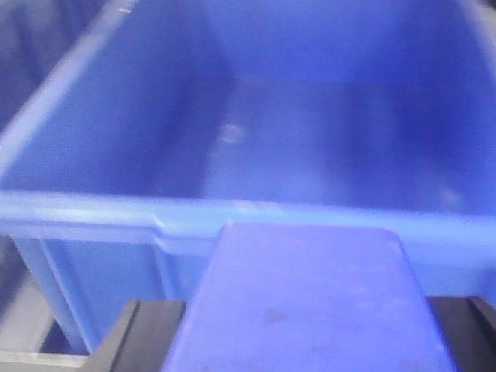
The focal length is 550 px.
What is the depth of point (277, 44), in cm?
68.9
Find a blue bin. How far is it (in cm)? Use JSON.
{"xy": [327, 88], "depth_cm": 72.0}
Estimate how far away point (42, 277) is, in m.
0.342
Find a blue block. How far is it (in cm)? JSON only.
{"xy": [309, 362], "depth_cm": 7.4}
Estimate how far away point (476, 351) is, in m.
0.093
